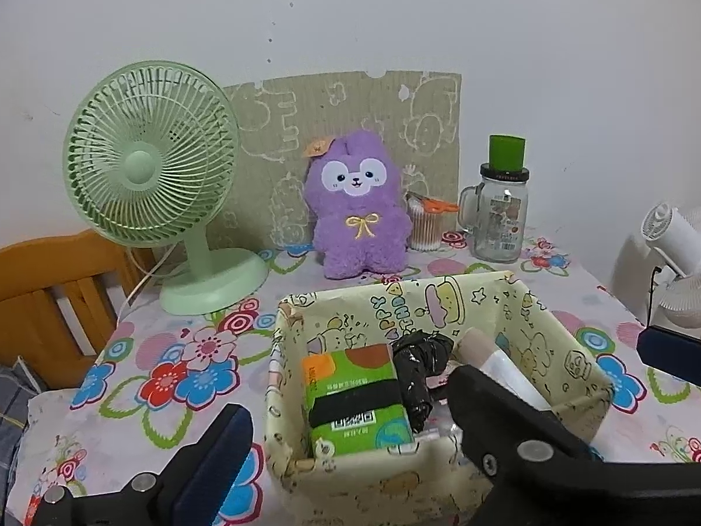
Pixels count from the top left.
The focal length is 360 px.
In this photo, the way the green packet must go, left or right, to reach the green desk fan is left.
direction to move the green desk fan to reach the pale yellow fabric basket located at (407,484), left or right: right
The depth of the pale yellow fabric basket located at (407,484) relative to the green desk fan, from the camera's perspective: closer.
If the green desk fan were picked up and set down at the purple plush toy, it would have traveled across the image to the right.
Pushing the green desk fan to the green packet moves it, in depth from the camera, closer
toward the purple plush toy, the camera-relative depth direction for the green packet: farther
